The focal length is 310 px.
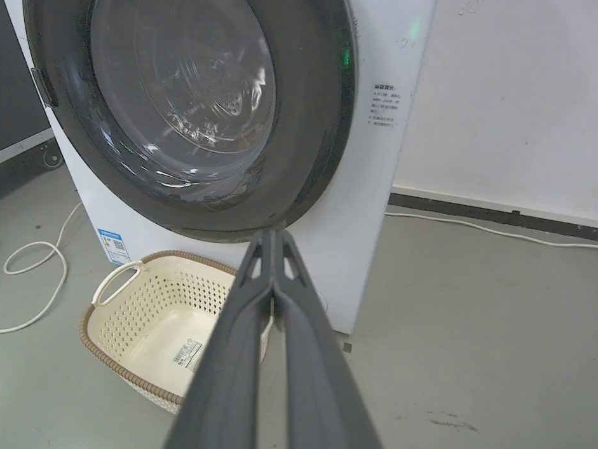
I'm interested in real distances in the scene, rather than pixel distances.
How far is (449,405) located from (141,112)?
29.12 inches

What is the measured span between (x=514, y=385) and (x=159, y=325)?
70.4 cm

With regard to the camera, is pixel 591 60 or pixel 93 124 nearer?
pixel 93 124

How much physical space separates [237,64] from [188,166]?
7.66 inches

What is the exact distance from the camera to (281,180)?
0.41m

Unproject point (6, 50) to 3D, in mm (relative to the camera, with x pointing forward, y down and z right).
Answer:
(883, -577, -961)

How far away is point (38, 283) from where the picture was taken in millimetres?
719

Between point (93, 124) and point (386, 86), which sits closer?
point (386, 86)

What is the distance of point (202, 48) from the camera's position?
16.14 inches

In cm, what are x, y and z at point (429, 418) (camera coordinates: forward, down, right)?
(55.3, 33.3, 22.3)

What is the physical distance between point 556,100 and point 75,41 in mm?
1003

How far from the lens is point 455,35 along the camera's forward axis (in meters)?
0.75

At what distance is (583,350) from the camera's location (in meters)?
0.67

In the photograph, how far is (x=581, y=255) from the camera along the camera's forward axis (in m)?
0.90

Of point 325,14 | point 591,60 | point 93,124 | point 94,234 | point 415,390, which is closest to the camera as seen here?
point 325,14

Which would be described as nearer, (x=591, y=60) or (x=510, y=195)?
(x=591, y=60)

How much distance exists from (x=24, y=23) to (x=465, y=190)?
106.6 centimetres

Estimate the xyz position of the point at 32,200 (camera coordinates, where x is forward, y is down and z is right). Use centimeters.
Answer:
(101.5, -8.7, -96.6)

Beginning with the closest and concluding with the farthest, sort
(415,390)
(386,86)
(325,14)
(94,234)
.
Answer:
1. (325,14)
2. (386,86)
3. (415,390)
4. (94,234)

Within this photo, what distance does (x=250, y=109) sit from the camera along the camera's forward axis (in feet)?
1.43

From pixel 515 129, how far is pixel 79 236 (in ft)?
4.08

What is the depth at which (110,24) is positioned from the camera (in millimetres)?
412

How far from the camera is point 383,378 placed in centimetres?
60.4
